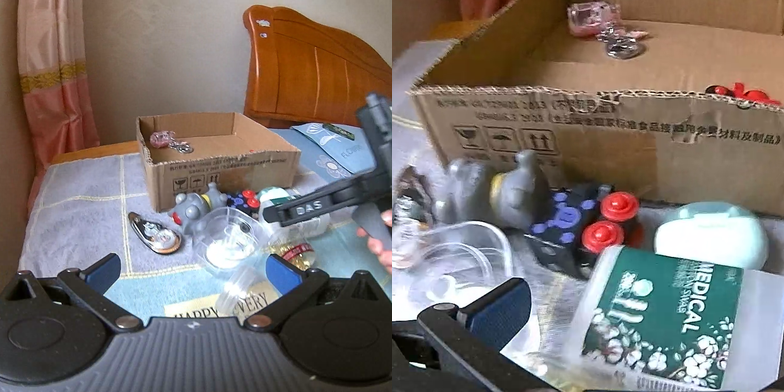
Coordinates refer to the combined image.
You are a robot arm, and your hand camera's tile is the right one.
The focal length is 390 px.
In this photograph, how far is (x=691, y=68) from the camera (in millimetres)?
312

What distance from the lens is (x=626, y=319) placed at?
0.151m

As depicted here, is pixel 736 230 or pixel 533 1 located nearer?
pixel 736 230

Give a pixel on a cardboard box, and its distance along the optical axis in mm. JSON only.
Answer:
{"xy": [631, 152], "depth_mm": 208}

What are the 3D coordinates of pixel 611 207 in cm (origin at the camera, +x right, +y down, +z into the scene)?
(1.2, 0.6, 20.6)

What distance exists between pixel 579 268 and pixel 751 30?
31.1cm

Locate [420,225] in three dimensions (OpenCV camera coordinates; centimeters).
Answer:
(-10.9, 1.9, 24.1)

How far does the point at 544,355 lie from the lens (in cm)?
18.6

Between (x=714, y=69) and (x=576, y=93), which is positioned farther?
(x=714, y=69)

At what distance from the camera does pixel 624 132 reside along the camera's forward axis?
7.83 inches

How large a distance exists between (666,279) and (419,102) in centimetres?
17.7

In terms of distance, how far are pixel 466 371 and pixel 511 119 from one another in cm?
16.5

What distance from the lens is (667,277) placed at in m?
0.160

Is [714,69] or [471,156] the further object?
[714,69]

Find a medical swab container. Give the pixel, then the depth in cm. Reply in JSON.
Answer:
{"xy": [673, 327], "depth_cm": 14.4}

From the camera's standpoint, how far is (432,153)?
0.300 metres

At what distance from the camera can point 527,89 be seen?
19.7 centimetres

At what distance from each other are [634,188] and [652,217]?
0.069 feet

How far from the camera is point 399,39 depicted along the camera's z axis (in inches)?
25.30
